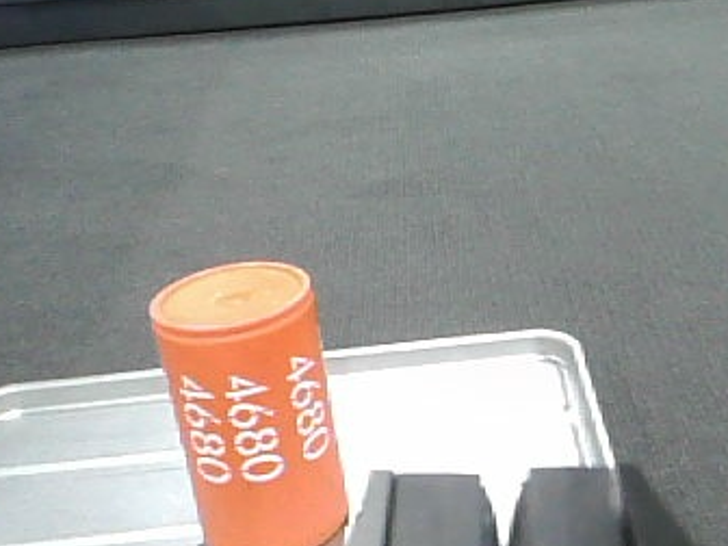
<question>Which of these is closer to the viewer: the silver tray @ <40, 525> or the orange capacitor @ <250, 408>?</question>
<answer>the orange capacitor</answer>
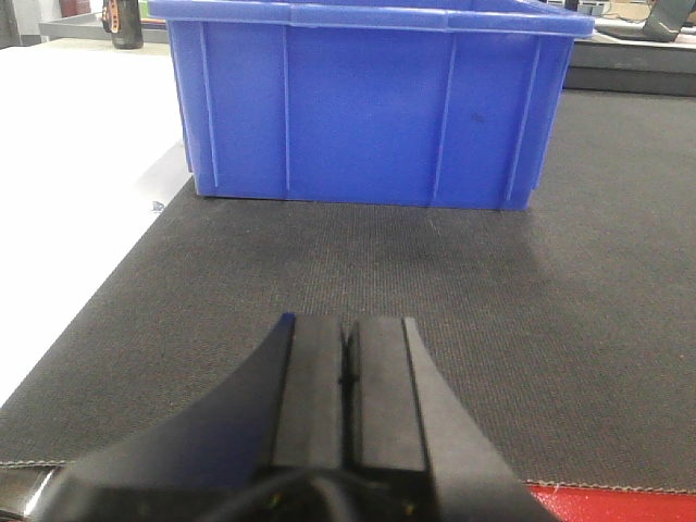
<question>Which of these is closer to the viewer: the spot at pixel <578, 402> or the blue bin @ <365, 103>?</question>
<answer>the spot at pixel <578, 402></answer>
